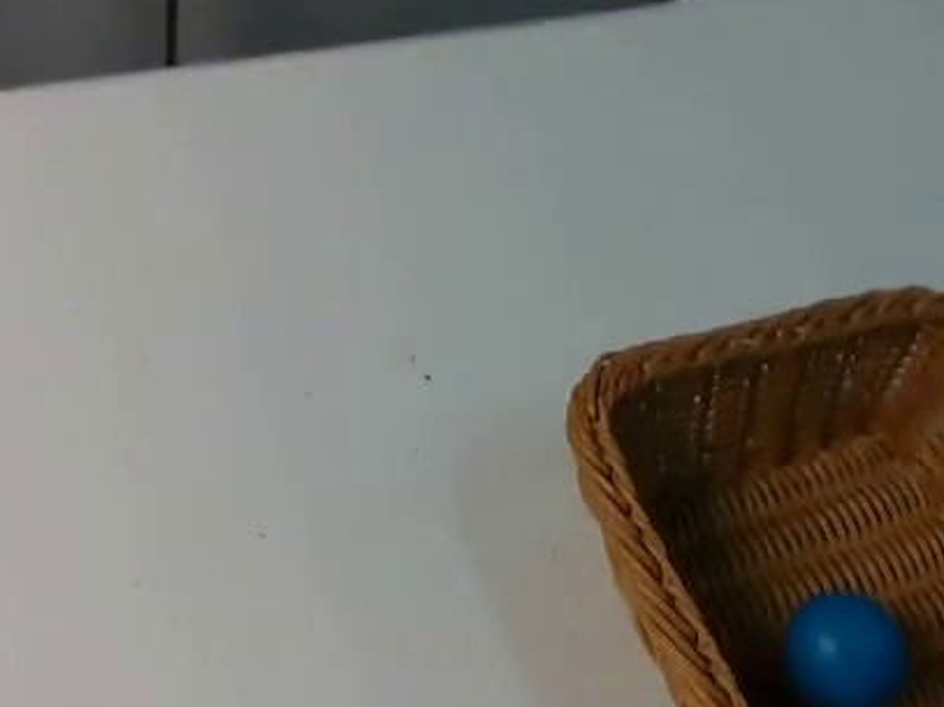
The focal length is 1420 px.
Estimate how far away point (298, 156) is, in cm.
58.7
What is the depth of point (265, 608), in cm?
48.2
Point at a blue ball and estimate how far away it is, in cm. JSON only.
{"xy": [845, 645], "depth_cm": 48.1}
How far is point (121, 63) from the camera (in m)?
0.634
